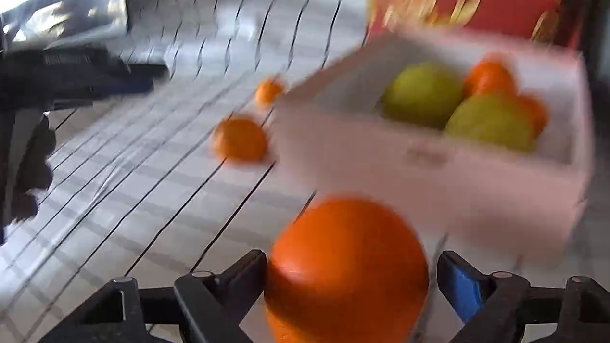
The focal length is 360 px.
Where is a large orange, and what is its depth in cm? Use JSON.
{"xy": [347, 274], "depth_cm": 10.3}
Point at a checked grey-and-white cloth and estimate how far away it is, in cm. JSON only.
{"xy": [154, 184], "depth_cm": 28.3}
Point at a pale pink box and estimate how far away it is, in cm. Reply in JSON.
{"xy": [433, 164], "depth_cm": 19.3}
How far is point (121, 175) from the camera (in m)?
0.30
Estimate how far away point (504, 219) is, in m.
0.19
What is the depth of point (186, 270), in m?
0.21
